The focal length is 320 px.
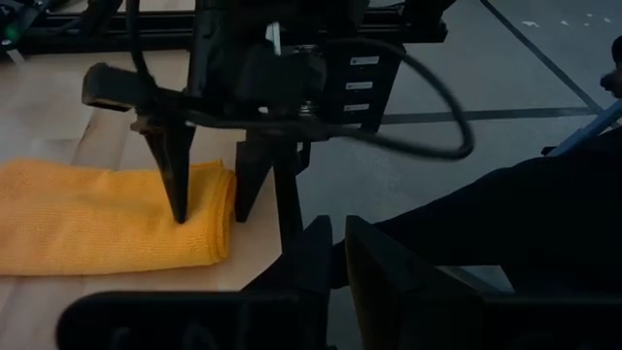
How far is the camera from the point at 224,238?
24.5 centimetres

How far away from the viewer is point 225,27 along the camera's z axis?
0.722 feet

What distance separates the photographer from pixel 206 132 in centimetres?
34.0

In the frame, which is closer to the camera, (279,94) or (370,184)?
(279,94)

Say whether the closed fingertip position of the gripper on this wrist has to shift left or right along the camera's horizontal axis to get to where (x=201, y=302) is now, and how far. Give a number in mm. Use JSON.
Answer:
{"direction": "left", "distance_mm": 22}

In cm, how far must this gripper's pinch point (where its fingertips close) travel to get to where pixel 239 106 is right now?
14.6

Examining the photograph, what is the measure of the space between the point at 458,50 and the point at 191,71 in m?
2.14

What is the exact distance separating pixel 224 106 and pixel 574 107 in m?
2.12

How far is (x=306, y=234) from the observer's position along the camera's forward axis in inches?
3.45

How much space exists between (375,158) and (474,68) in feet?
3.34

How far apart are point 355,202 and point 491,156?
71.1 cm

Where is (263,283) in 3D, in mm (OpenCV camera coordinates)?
(-10, 21, 61)

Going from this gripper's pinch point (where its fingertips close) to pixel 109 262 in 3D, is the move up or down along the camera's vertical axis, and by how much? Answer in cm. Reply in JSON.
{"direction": "down", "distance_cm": 4.5}

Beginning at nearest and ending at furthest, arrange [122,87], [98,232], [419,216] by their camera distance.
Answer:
[122,87] → [98,232] → [419,216]

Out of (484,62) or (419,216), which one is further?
(484,62)

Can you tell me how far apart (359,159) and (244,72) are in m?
1.19

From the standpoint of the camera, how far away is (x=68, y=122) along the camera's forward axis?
0.34 meters

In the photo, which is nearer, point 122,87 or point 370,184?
point 122,87

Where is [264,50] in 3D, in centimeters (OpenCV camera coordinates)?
(-3.0, -8.0, 19.8)

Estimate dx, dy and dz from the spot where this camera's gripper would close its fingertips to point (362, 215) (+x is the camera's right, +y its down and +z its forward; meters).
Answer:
(0.179, 0.124, 1.090)

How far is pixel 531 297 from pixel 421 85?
6.103 feet

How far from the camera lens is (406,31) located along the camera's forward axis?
1.502ft

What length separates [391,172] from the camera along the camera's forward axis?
1337 millimetres

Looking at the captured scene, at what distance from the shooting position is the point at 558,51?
80.82 inches

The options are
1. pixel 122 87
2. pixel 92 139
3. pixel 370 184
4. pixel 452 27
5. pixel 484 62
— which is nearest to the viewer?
pixel 122 87

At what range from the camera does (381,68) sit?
0.49 metres

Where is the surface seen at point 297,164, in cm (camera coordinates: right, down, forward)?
(-1.6, -1.3, 32.5)
